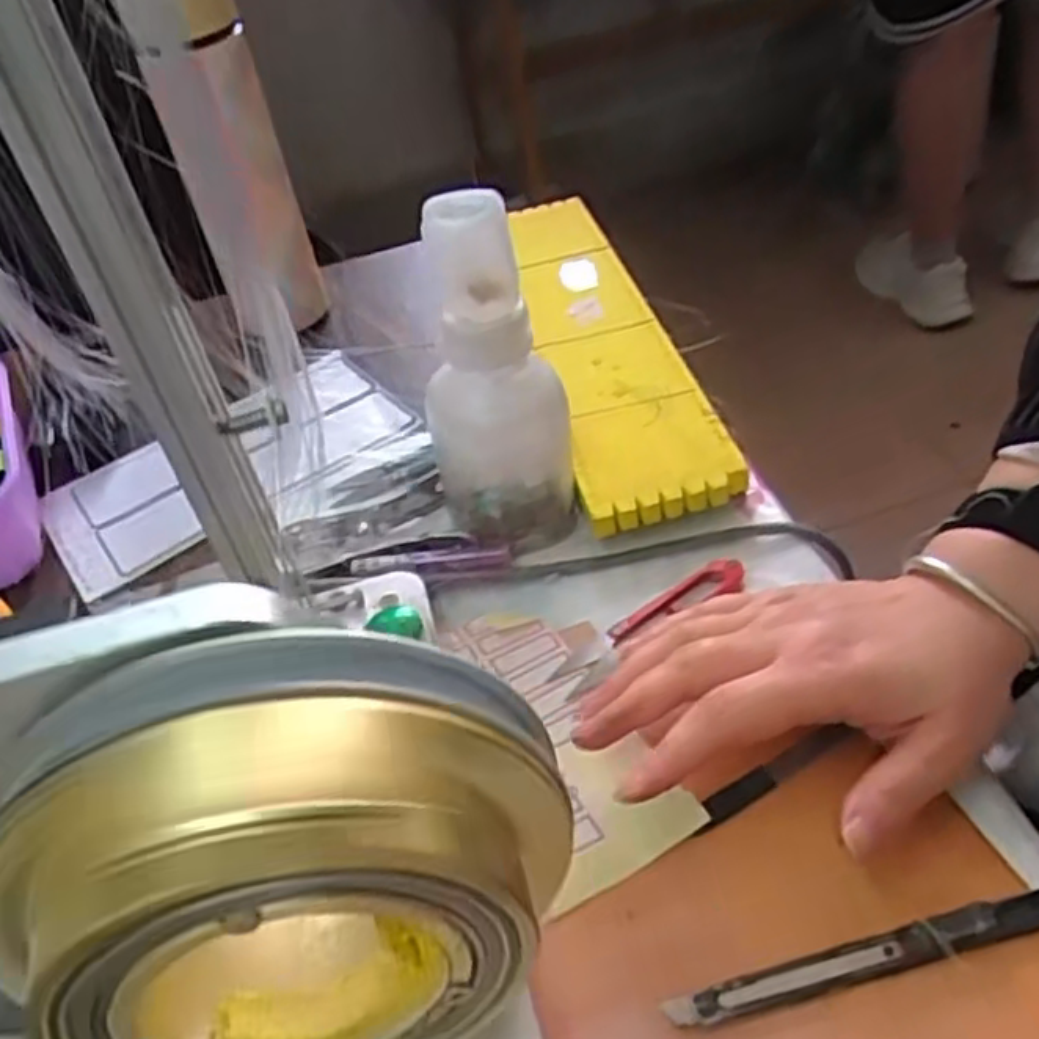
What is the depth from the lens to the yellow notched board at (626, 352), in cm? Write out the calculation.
Edges: (578, 197), (675, 519)
Real span across the view ≈ 19.7 cm
Span in pixels = √((675 − 578)² + (519 − 197)²) = 336 px
Focal length ≈ 990 px
Depth = focal length × real span / span in pixels = 990 × 19.7 / 336 = 58.0 cm
